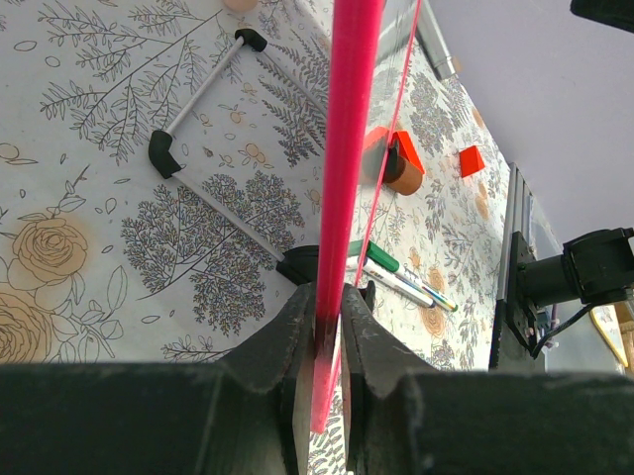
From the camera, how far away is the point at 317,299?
116 mm

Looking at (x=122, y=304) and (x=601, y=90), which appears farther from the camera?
(x=601, y=90)

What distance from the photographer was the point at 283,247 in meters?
0.278

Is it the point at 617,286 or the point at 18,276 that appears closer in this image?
the point at 18,276

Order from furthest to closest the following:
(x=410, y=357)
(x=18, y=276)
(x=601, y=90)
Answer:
(x=601, y=90) > (x=18, y=276) > (x=410, y=357)

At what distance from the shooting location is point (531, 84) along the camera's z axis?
2.333ft

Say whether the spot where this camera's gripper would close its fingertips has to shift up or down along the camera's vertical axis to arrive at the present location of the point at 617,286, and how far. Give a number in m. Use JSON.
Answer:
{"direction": "down", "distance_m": 0.036}

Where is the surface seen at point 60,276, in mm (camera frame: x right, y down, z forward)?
(-105, 16, 177)

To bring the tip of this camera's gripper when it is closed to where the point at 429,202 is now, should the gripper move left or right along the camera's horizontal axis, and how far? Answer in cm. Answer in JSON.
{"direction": "right", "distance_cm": 12.1}

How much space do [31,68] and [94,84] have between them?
0.089ft

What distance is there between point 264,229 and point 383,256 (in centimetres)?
11.4

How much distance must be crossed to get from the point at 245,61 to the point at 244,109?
4.3 cm

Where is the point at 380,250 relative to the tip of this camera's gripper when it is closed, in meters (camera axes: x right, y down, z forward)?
(0.048, -0.010, 0.193)

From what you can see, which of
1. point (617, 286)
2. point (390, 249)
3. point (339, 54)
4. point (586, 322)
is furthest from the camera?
point (586, 322)

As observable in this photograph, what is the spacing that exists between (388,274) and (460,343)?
0.422 feet

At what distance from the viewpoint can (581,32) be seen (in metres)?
0.643

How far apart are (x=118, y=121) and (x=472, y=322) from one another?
0.380 meters

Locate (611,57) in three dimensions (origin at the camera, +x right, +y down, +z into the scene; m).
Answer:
(0.463, -0.283, 0.648)

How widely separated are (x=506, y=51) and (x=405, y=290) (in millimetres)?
545

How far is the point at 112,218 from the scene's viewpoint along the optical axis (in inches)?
7.91

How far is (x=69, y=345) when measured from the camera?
17.1cm

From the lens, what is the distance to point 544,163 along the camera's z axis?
2.581ft

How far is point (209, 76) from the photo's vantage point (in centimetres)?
27.9

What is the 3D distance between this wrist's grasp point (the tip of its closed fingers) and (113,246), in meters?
0.109

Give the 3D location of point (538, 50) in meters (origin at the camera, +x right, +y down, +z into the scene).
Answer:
(0.361, -0.304, 0.679)

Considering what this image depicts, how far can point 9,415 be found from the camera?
0.107ft
